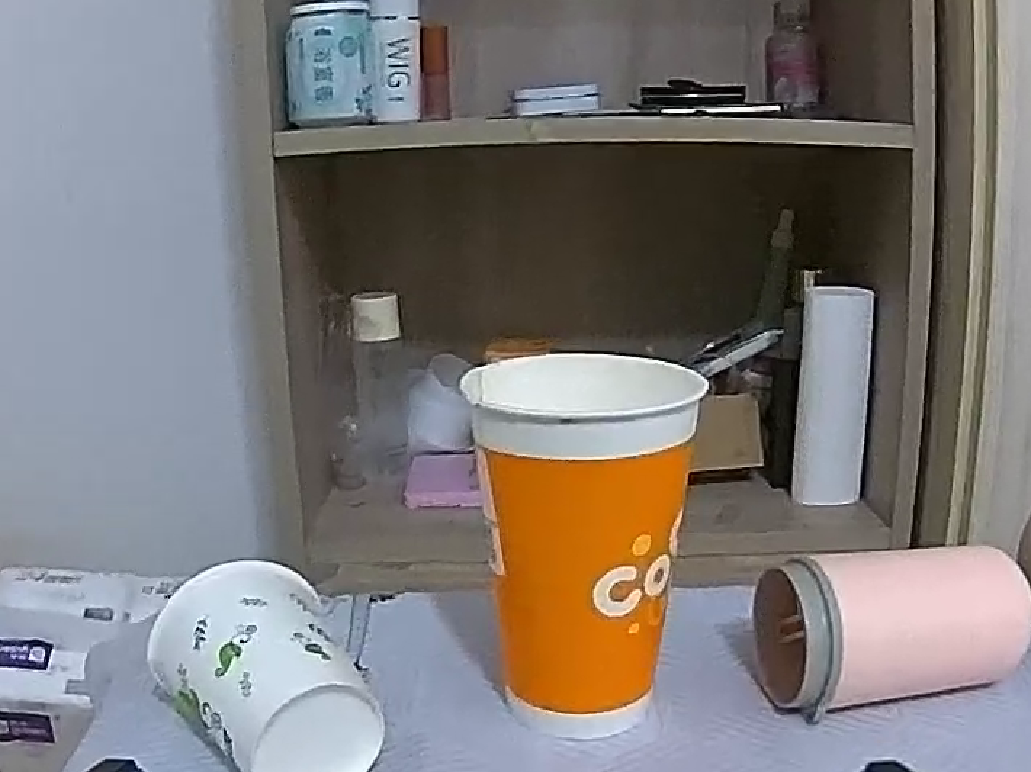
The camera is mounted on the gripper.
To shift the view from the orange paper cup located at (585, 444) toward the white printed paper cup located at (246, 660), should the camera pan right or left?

Left.

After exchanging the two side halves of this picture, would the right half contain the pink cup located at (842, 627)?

No.

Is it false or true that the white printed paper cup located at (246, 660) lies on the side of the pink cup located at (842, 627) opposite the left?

False.

